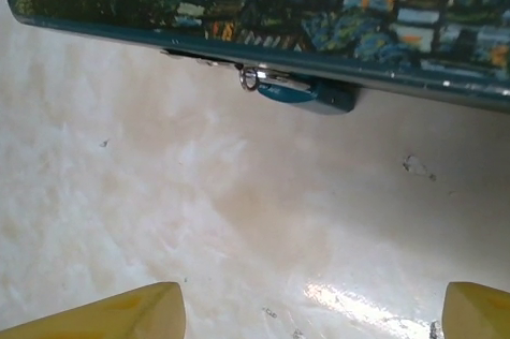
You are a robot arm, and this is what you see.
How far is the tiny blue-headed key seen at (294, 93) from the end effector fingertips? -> 2.5in
